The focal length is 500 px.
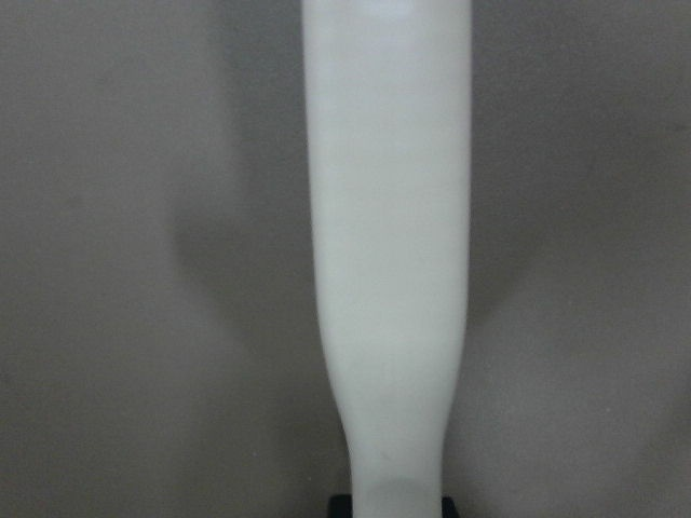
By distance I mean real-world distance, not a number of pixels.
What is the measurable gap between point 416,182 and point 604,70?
0.371 feet

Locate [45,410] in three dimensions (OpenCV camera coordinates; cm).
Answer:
(-13.1, 6.7, 21.7)

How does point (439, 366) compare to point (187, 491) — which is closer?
point (439, 366)

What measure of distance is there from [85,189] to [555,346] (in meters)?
0.196

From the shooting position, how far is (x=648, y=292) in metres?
0.192

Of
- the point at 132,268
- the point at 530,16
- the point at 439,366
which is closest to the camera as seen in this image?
the point at 439,366

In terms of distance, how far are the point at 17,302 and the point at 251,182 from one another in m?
0.112

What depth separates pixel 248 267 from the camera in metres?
0.199

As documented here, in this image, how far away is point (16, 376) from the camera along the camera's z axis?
0.215 m

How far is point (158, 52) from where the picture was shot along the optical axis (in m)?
0.183

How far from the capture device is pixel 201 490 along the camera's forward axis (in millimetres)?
221

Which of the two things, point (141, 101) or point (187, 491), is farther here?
point (187, 491)

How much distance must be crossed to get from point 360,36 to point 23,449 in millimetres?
230

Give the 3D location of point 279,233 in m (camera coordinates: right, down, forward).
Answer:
(-0.027, -0.009, 0.195)

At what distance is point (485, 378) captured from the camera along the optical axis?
0.666ft

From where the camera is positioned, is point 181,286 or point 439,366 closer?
point 439,366

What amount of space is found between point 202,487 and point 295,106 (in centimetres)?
16.8

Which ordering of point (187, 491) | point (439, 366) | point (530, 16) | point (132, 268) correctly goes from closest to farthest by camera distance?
point (439, 366), point (530, 16), point (132, 268), point (187, 491)

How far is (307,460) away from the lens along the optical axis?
215mm

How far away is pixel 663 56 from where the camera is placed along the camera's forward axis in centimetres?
17.4

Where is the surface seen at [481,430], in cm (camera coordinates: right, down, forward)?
(5.6, 7.2, 20.8)

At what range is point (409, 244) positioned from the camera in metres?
0.111

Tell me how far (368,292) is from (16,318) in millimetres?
173
